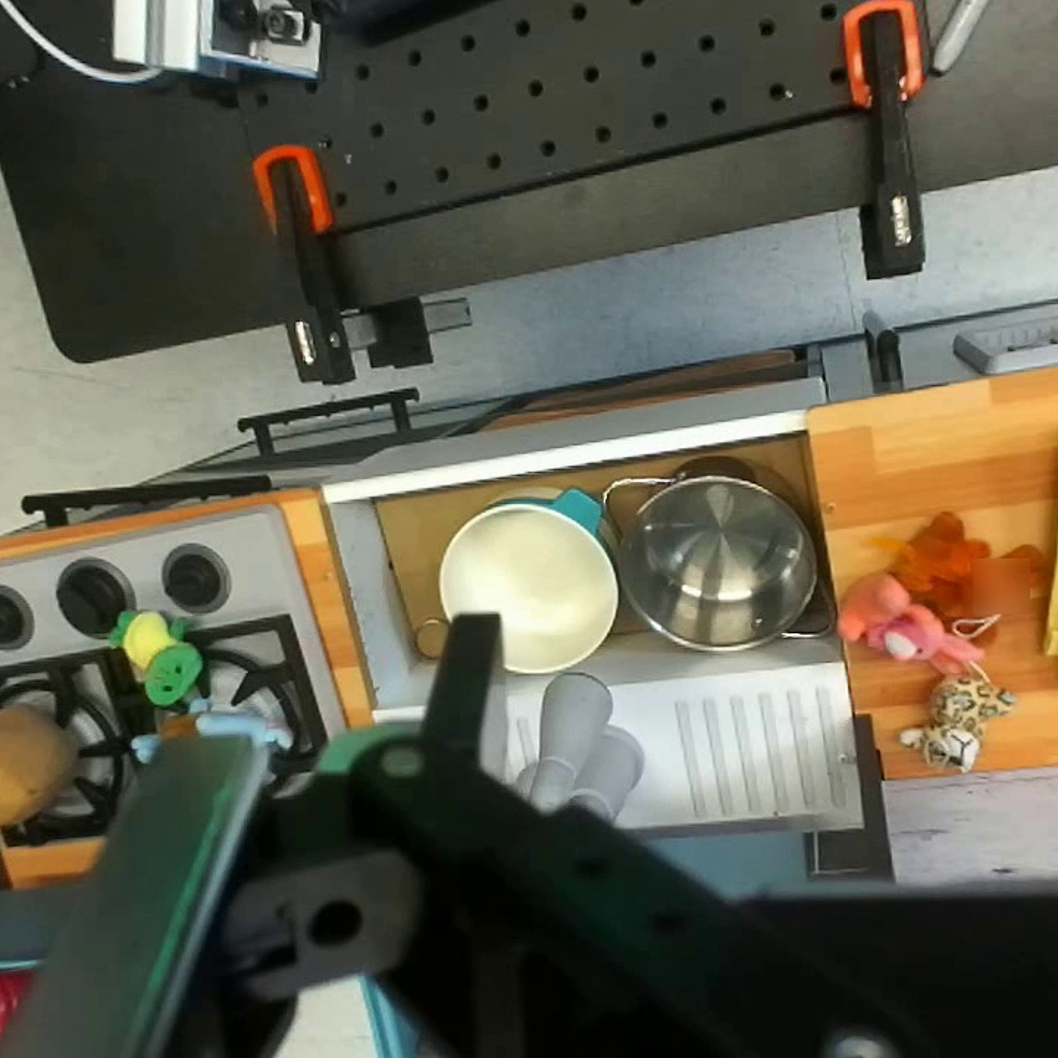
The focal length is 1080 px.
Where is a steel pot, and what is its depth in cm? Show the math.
Pixel: (720, 563)
Edge pixels: (704, 477), (731, 649)
Apparent size = √((731 - 704)² + (649 - 477)²) = 174 px
True size ≈ 12.2 cm
Distance = focal length · true size / apparent size = 1080 · 12.2 / 174 = 75.7 cm
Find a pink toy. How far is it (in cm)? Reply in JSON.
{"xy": [904, 625], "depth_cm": 62.6}
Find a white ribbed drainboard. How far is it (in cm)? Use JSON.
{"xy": [763, 742], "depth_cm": 71.2}
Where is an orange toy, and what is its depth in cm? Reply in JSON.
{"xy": [939, 566], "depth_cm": 63.2}
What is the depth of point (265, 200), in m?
0.51
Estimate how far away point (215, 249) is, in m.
0.53
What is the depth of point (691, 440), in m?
0.68
